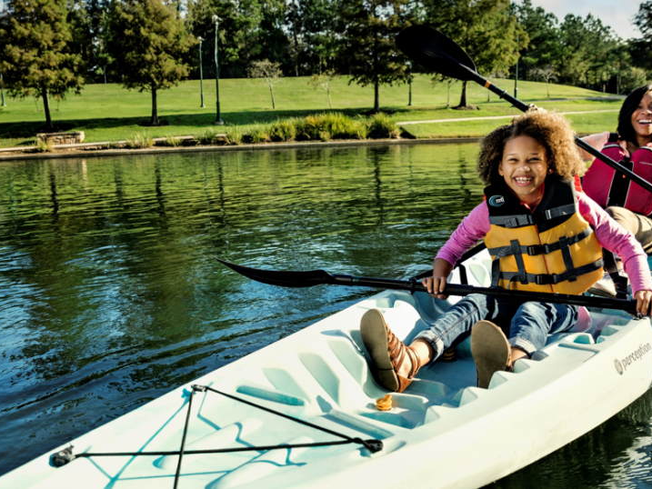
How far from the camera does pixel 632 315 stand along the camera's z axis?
385cm

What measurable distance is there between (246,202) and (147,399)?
8754mm

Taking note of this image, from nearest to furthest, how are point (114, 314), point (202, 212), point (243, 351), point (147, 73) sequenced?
1. point (243, 351)
2. point (114, 314)
3. point (202, 212)
4. point (147, 73)

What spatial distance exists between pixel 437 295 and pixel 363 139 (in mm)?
25079

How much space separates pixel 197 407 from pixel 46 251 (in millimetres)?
6515

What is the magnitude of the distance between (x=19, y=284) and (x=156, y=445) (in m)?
5.04

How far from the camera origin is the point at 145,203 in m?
12.8

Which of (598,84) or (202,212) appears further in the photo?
(598,84)

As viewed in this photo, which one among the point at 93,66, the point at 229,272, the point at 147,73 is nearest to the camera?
the point at 229,272

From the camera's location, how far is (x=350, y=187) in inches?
571

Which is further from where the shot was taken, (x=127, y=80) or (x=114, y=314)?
(x=127, y=80)

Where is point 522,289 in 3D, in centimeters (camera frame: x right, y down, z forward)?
(113, 26, 376)

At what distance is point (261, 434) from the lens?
2.91m

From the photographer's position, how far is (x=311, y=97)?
48.1m

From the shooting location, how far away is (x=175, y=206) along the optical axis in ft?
40.4

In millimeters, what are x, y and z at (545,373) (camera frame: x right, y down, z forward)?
(1070, 631, 3212)

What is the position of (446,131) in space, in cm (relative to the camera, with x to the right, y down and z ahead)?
(561, -528, 3027)

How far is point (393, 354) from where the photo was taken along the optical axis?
3435 mm

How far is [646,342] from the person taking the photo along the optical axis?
3910 millimetres

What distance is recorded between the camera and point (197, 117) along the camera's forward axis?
37.0 meters

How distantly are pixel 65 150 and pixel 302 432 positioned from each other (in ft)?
89.2

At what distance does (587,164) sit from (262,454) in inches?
378

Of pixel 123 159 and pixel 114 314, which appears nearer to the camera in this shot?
pixel 114 314
